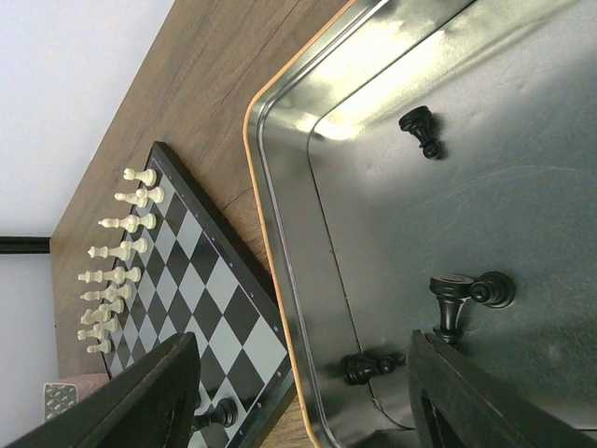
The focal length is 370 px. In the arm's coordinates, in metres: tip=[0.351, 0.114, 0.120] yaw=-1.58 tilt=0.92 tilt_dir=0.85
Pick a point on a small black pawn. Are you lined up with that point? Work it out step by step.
Small black pawn: pixel (415, 123)
Going straight down, the gripper lands at: (452, 318)
Offset right in the image ~ -0.013 m
Offset up in the image ~ 0.093 m
Image right, in the arm's axes = (cos(yaw), sin(yaw)) = (cos(-1.58), sin(-1.58)) = (-0.009, -1.000)
Image up, in the arm's axes = (-sin(yaw), cos(yaw)) = (1.000, -0.009)
Move = offset right * image right + offset up * image up = -0.013 * (-0.009, -1.000) + 0.093 * (1.000, -0.009) = (0.093, 0.012) m
Goal = tip + move = (0.351, 0.114) + (0.093, 0.012) = (0.444, 0.126) m
Distance to move = sqrt(0.093**2 + 0.012**2) = 0.094 m
Lined up (within 0.02 m)? 0.094 >= 0.02, so no
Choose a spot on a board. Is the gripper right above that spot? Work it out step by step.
Board: pixel (203, 285)
Going straight down, the gripper lands at: (452, 318)
Offset right in the image ~ -0.199 m
Offset up in the image ~ 0.006 m
Image right, in the arm's axes = (cos(yaw), sin(yaw)) = (cos(-1.58), sin(-1.58)) = (-0.009, -1.000)
Image up, in the arm's axes = (-sin(yaw), cos(yaw)) = (1.000, -0.009)
Move = offset right * image right + offset up * image up = -0.199 * (-0.009, -1.000) + 0.006 * (1.000, -0.009) = (0.008, 0.199) m
Goal = tip + move = (0.351, 0.114) + (0.008, 0.199) = (0.359, 0.313) m
Distance to move = sqrt(0.008**2 + 0.199**2) = 0.199 m
Lined up (within 0.02 m)? 0.199 >= 0.02, so no
